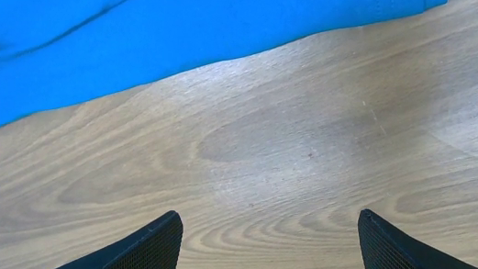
Is the blue cloth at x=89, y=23 beyond where the jaws end up after a 20 cm advance along their pointing direction?
No.
Looking at the image, is the blue cloth situated on the gripper's left or right? Reply in plain English.
The lateral correction needed for the blue cloth is to the left.
